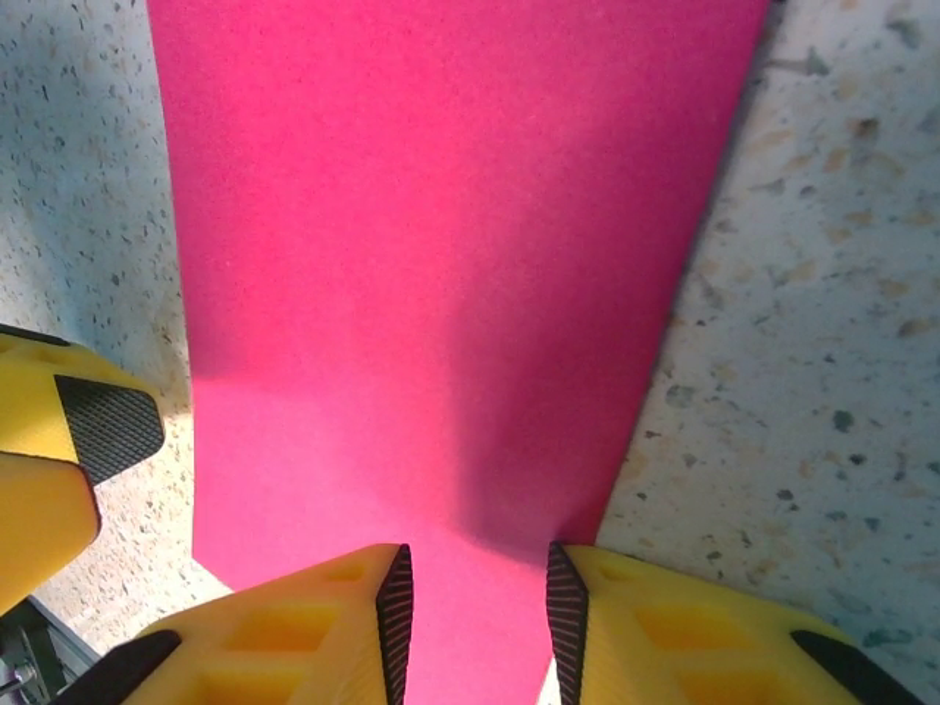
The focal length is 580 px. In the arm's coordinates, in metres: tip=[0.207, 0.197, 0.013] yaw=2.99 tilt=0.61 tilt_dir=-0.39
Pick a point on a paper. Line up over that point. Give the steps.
Paper: pixel (441, 265)
Going straight down, the gripper lands at: (499, 553)
Gap right in the picture ≈ -0.009 m
Gap up in the picture ≈ 0.049 m
Picture right, in the arm's axes = (cos(yaw), sin(yaw)) = (cos(2.99), sin(2.99)) = (-0.989, 0.151)
Picture up, in the arm's axes = (-sin(yaw), cos(yaw)) = (-0.151, -0.989)
Move = gap right × picture right + gap up × picture up = -0.009 × (-0.989, 0.151) + 0.049 × (-0.151, -0.989) = (0.002, -0.050) m
Target = tip + move = (0.207, 0.197) + (0.002, -0.050) = (0.209, 0.147) m
Length of the move = √(0.002² + (-0.050)²) = 0.050 m
Lined up to begin with (within 0.02 m)? 0.050 ≥ 0.02, so no
